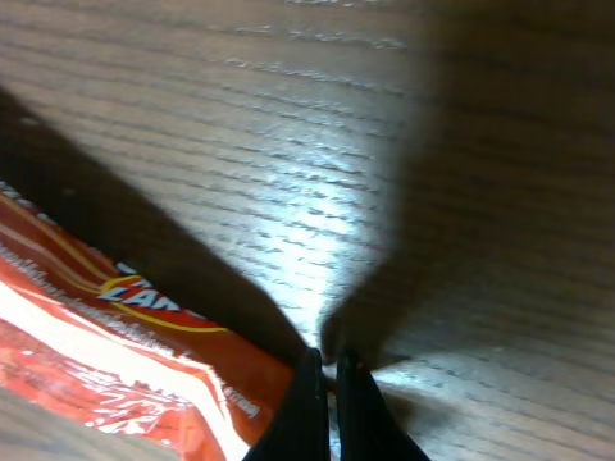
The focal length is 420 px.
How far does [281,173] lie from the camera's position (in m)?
0.083

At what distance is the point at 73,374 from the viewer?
112mm

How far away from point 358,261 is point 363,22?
4.5 centimetres

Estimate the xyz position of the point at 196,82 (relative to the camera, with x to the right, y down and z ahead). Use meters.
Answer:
(-0.022, -0.029, 0.083)

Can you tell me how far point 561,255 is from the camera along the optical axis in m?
0.071

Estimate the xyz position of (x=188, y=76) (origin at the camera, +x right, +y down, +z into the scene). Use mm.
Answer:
(-24, -31, 83)

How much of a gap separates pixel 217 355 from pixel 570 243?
76 millimetres

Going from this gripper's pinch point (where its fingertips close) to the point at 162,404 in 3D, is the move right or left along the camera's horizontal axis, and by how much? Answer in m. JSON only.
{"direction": "left", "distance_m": 0.040}

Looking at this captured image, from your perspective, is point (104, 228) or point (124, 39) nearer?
point (124, 39)

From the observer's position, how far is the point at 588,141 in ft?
0.206

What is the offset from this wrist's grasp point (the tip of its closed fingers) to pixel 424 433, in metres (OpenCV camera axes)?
(0.025, 0.014, 0.003)

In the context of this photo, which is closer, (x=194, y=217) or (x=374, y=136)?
(x=374, y=136)

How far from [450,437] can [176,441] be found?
72 mm

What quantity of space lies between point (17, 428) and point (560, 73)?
217mm

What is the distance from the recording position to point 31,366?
0.113 metres

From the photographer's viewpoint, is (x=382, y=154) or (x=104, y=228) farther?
(x=104, y=228)

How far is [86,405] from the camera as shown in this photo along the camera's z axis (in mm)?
116

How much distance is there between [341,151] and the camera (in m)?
0.077

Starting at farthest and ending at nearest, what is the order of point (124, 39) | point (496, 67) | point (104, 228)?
point (104, 228), point (124, 39), point (496, 67)

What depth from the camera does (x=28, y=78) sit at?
0.097 m

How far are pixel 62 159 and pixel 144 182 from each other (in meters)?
0.024

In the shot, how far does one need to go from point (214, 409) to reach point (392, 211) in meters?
0.061

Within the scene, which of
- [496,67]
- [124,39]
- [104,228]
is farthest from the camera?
[104,228]

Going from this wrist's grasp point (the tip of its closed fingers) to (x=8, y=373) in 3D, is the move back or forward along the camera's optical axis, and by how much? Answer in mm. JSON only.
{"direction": "forward", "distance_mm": 21}

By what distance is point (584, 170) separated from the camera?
6.4 centimetres

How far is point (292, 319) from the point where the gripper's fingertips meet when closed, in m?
0.015

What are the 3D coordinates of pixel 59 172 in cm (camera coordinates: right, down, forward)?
(-6.2, -1.4, 10.5)
